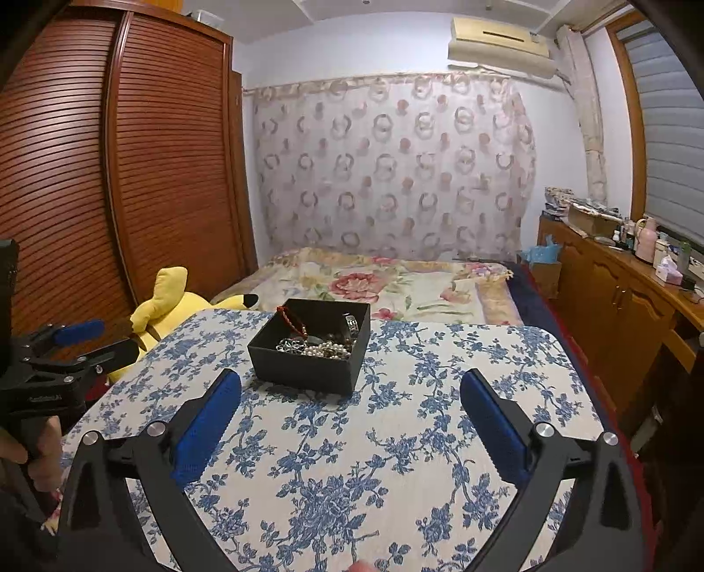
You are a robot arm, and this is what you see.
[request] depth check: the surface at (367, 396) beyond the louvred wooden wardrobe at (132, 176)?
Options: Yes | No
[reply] No
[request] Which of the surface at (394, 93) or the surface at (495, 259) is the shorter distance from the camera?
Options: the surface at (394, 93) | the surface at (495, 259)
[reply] the surface at (394, 93)
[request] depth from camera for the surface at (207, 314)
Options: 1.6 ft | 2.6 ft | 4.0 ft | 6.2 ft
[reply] 1.6 ft
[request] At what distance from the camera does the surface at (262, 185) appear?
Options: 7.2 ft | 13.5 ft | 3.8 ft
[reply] 7.2 ft
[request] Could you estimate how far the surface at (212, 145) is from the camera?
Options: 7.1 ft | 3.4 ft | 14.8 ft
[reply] 3.4 ft
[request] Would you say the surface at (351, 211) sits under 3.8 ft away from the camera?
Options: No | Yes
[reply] No
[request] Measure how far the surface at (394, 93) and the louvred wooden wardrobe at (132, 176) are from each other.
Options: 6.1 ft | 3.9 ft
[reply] 6.1 ft
